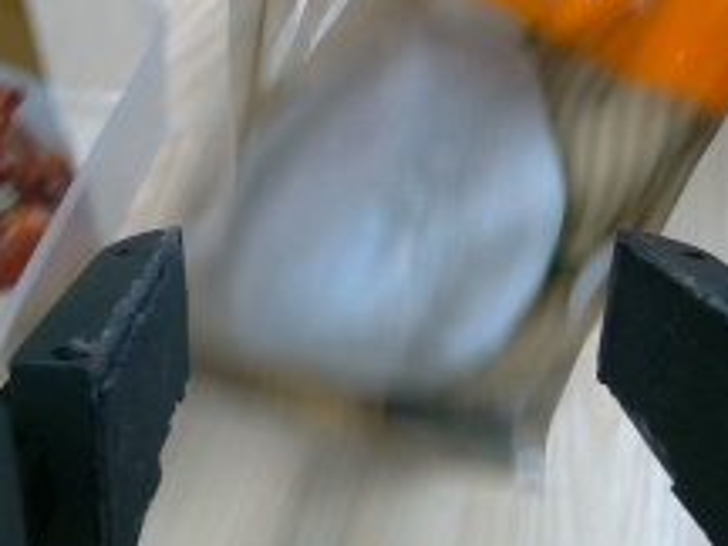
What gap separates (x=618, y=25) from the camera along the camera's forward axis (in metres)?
0.139

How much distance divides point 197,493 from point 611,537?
0.375 feet

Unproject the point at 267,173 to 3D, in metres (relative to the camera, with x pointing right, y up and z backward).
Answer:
(-0.020, 0.020, -0.149)

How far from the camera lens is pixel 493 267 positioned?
15.4 centimetres

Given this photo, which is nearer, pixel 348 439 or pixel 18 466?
pixel 18 466

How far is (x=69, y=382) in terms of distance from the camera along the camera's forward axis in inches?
2.66

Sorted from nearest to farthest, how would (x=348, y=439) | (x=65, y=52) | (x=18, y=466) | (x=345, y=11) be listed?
1. (x=18, y=466)
2. (x=345, y=11)
3. (x=348, y=439)
4. (x=65, y=52)

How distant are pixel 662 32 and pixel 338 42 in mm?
62

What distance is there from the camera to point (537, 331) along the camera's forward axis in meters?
0.165

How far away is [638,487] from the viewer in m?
0.214

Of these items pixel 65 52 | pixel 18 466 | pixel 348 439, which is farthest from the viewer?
pixel 65 52

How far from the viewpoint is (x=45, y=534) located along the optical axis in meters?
0.071

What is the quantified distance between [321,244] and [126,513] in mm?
82

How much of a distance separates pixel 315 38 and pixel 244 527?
13.1 centimetres

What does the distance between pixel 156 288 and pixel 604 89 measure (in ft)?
0.330

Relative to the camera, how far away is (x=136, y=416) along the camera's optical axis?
0.259 feet

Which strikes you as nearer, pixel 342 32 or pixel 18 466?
pixel 18 466

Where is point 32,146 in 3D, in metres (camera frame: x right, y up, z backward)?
(-0.093, 0.035, -0.199)

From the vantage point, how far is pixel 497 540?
0.664ft

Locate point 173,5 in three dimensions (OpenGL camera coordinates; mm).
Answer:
(-91, 127, -338)

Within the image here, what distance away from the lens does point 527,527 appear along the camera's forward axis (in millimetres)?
205

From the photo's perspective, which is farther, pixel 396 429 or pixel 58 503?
pixel 396 429

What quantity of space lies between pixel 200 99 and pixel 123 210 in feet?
0.234
